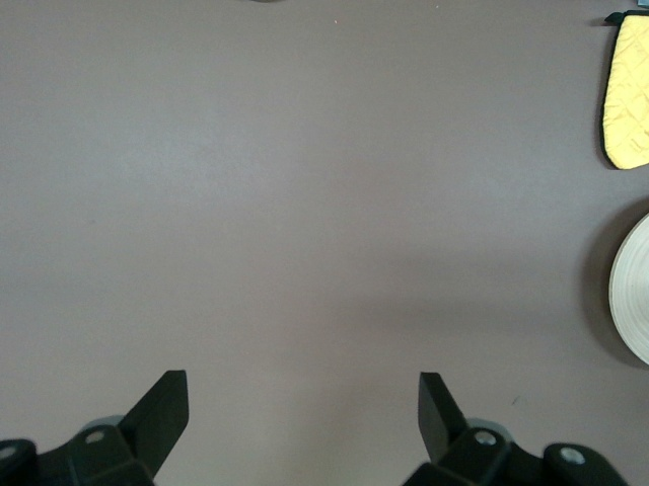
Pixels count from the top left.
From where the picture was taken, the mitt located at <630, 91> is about 594 mm away.
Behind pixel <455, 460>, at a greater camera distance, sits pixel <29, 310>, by 530 mm.
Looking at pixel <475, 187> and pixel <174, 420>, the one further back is pixel <475, 187>.
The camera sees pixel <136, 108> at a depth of 597 mm.
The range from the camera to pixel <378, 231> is 627 mm.
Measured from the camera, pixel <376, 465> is 674 mm away.
